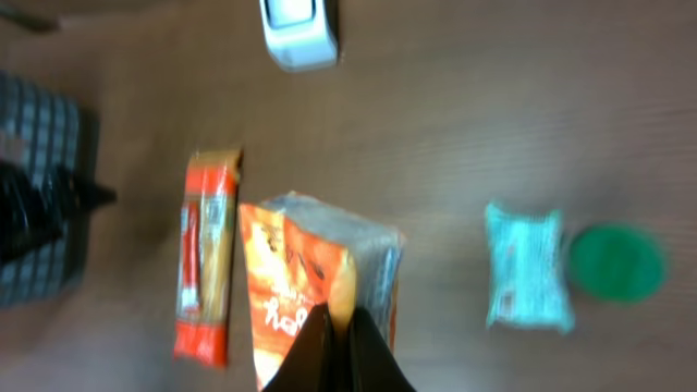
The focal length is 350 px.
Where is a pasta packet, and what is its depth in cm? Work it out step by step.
Pixel: (528, 305)
Endpoints: (529, 216), (530, 327)
Apparent span = √((530 − 529)² + (327 − 216)²) = 111 px
Actual span ≈ 12.0 cm
Depth = focal length × actual span ÷ apparent span = 350 × 12.0 ÷ 111 = 37.8 cm
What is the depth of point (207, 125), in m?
0.57
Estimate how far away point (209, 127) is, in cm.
57.2
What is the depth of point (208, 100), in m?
0.58
